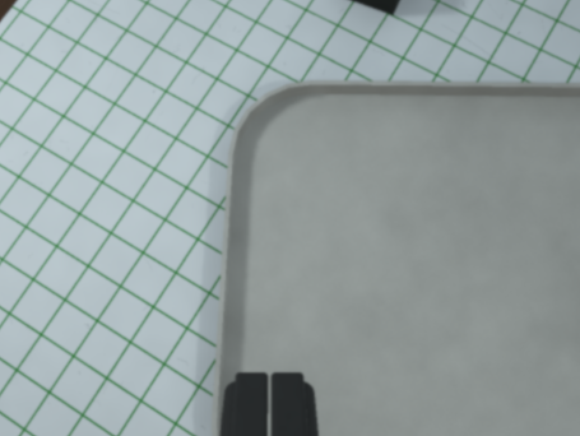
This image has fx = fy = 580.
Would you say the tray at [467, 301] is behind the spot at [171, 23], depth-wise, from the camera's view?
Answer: No
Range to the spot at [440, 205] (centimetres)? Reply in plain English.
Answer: Depth: 32.5 cm.
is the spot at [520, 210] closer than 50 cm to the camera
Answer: Yes
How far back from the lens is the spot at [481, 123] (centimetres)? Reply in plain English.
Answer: 33.9 cm or so.
